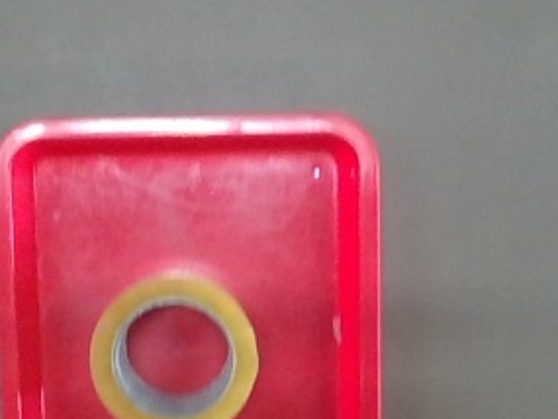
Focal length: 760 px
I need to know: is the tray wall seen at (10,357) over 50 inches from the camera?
No.
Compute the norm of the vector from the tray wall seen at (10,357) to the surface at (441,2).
Around 15 inches.
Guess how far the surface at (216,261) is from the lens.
Around 22 inches.
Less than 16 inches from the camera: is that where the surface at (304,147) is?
No.
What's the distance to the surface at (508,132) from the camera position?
Around 22 inches.
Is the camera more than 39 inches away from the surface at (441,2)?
No.
